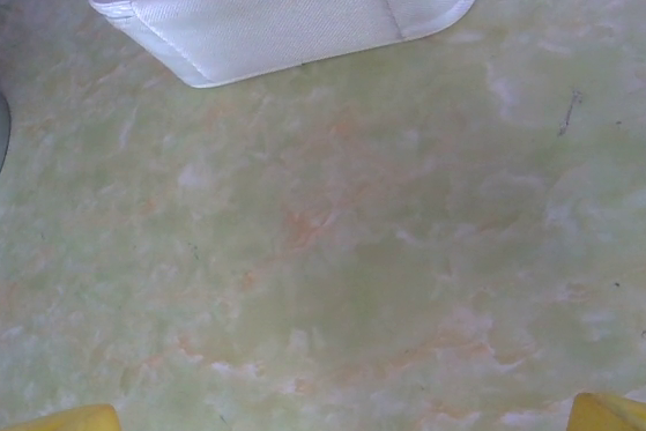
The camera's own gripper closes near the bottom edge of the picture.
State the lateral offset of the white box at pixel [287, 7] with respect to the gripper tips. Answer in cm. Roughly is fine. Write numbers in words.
Three centimetres to the left
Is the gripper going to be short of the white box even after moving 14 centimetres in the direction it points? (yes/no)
Yes
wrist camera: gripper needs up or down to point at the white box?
Up
